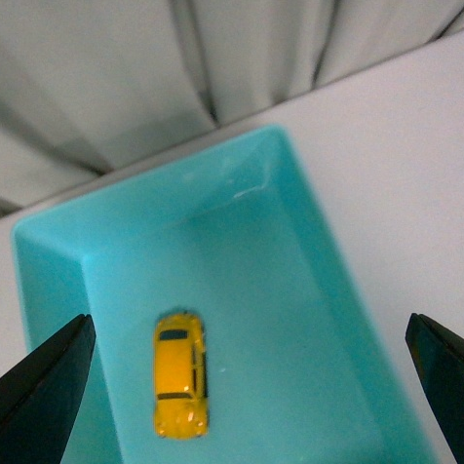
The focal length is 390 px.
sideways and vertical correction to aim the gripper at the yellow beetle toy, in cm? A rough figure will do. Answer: 3 centimetres to the left, 20 centimetres down.
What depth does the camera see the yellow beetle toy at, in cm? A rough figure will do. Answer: 32 centimetres.
